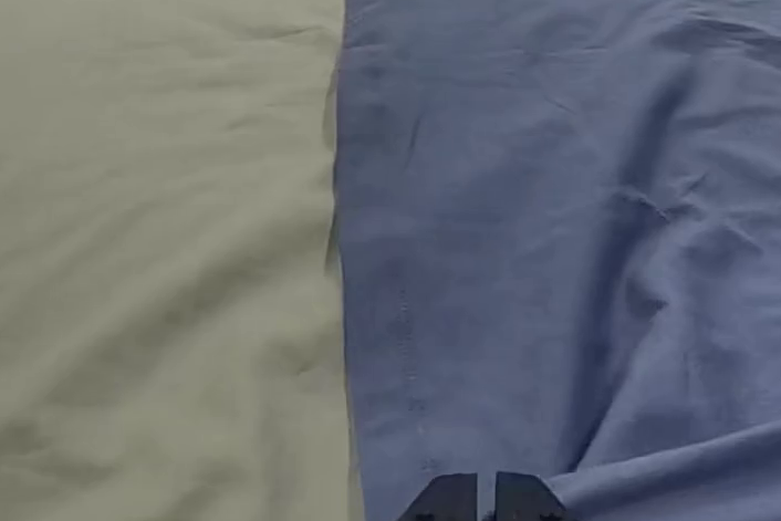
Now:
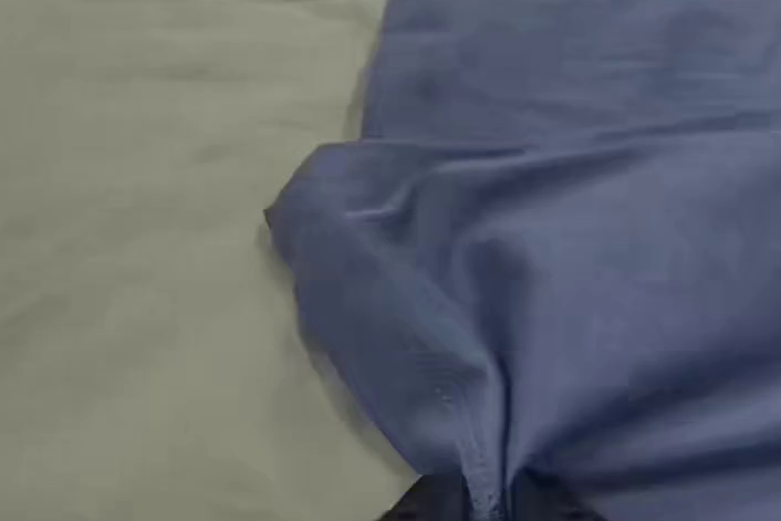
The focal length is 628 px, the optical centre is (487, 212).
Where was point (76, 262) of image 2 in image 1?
[162, 176]
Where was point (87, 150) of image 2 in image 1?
[155, 124]
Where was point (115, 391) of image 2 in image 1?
[199, 226]
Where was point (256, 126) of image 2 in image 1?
[266, 101]
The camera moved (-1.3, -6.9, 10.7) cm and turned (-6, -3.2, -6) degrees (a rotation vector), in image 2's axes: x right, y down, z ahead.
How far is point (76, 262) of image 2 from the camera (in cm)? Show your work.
In image 1: (162, 176)
Lens distortion: too large to triangulate
Depth by eye ≈ 14.4 cm
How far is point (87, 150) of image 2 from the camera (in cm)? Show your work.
In image 1: (155, 124)
Lens distortion: too large to triangulate
Depth by eye ≈ 17.3 cm
